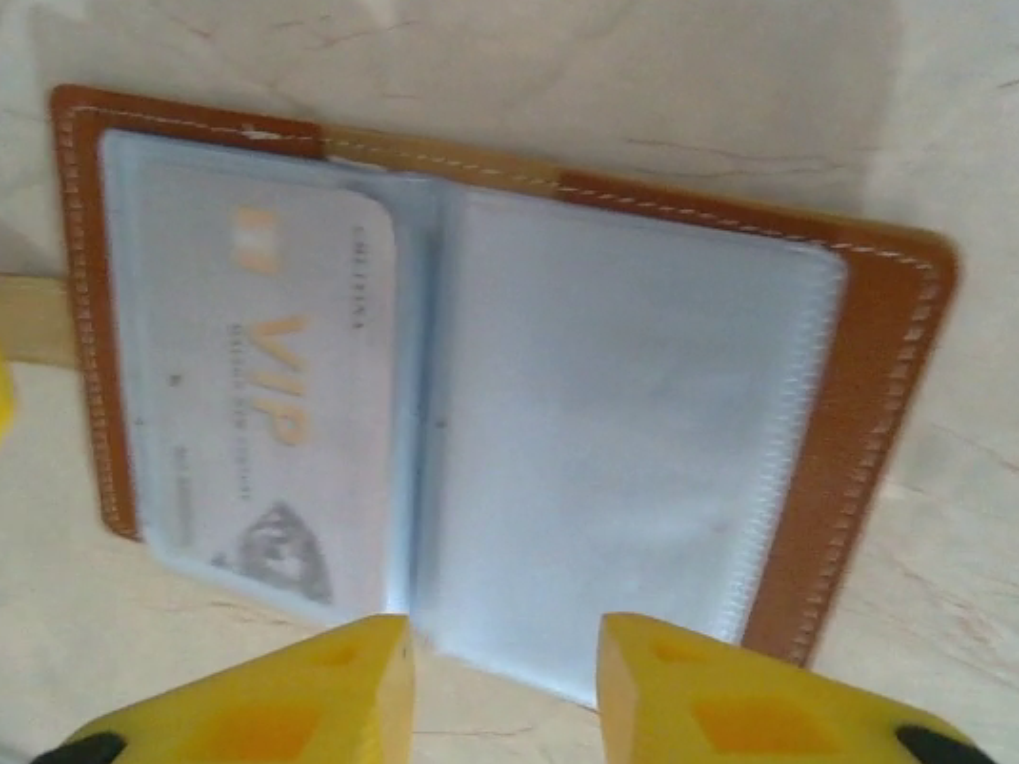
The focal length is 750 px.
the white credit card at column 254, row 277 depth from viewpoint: 13.6 centimeters
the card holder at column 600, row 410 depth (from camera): 12.2 centimeters
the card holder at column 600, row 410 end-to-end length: 15.8 centimeters
